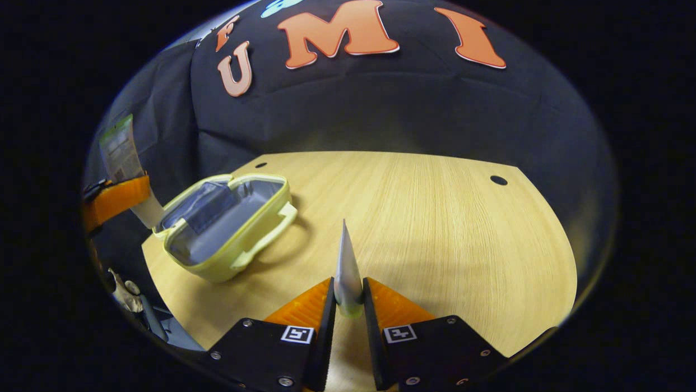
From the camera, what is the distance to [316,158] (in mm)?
648

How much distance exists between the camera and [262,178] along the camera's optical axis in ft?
1.348

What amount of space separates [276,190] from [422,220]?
33.0 centimetres

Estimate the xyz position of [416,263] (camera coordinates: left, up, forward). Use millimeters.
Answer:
(-104, -116, 240)

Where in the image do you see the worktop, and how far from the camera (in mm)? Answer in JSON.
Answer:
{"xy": [435, 231], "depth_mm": 287}

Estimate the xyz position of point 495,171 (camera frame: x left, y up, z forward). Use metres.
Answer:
(-0.480, 0.099, 0.434)

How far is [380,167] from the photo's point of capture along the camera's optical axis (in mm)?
521

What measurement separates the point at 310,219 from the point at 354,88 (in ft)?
1.473

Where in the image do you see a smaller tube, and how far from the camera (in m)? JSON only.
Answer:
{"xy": [347, 268], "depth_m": 0.114}

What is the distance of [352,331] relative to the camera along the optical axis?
0.155 meters

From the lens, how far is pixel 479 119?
381 millimetres

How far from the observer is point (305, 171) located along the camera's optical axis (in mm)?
567

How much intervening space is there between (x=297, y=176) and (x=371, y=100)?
1.170 feet

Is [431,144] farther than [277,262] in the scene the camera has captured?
Yes

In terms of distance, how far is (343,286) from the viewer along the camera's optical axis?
105 millimetres

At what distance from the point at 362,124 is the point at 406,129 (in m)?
0.144

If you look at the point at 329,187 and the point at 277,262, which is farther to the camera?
the point at 329,187

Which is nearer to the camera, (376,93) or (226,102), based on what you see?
(376,93)

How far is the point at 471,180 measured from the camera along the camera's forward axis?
1.335 ft
